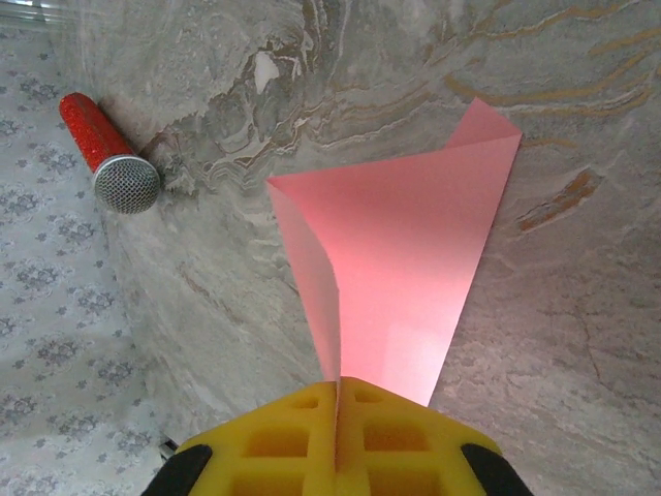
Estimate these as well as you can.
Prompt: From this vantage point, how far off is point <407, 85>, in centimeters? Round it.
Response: Roughly 13 centimeters from the viewpoint.

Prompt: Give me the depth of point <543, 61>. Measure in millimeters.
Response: 101 millimeters or so.

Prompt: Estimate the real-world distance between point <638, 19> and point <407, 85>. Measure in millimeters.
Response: My estimate is 63 millimeters.

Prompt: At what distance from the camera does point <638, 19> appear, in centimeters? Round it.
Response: 9 centimeters, roughly.

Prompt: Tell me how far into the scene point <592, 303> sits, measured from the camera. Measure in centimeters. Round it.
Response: Point <592, 303> sits about 10 centimeters away.

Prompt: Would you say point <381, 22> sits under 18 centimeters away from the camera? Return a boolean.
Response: True

